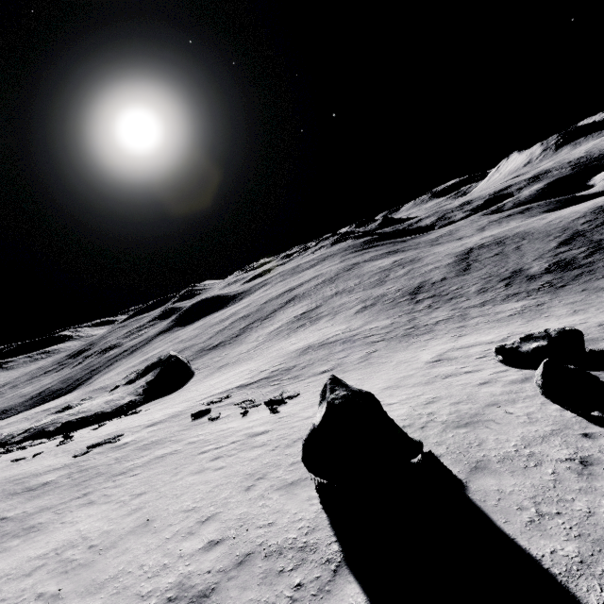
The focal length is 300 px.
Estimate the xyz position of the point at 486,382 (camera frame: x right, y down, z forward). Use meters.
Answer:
(8.04, 3.52, 13.16)

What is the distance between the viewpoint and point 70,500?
11797 millimetres

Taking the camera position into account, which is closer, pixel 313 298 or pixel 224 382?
pixel 224 382

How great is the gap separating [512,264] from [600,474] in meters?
39.6

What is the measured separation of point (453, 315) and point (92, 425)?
41.2 metres

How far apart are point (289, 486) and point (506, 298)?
99.7ft

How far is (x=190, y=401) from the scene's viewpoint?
26734mm

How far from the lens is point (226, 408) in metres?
20.4

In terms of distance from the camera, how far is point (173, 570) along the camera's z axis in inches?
265

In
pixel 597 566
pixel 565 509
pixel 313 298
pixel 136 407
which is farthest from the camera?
pixel 313 298

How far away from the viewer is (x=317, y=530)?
22.1 feet

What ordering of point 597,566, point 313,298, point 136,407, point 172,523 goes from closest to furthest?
1. point 597,566
2. point 172,523
3. point 136,407
4. point 313,298

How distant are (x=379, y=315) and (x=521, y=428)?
29.1m

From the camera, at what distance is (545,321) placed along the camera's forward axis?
71.1 feet

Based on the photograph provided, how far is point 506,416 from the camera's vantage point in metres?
9.66

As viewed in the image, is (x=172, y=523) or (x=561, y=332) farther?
(x=561, y=332)

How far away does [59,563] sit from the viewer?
8.05m

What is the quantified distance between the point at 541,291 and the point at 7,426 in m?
85.7

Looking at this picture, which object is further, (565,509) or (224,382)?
(224,382)

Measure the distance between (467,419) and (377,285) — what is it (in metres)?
46.9

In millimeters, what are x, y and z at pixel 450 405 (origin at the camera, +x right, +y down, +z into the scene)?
(5687, 3954, 11555)

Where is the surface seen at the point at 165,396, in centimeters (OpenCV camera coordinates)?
(-1785, 1242, 3953)

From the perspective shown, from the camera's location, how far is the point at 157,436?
57.9 ft
